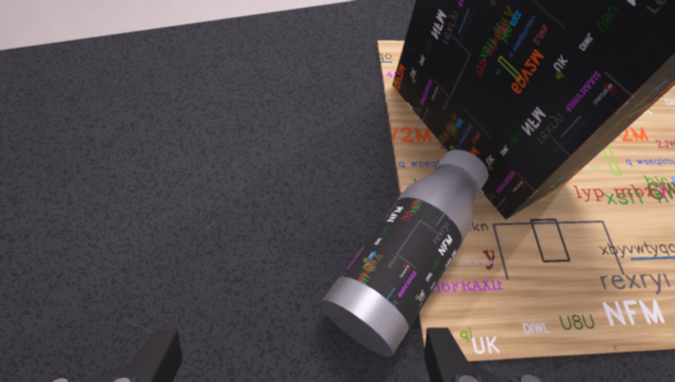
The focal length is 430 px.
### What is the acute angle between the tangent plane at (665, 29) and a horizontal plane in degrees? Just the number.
90

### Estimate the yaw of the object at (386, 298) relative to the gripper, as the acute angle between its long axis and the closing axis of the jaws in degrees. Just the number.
54

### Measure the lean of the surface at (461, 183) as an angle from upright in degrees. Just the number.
67

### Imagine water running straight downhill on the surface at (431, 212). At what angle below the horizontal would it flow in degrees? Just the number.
3

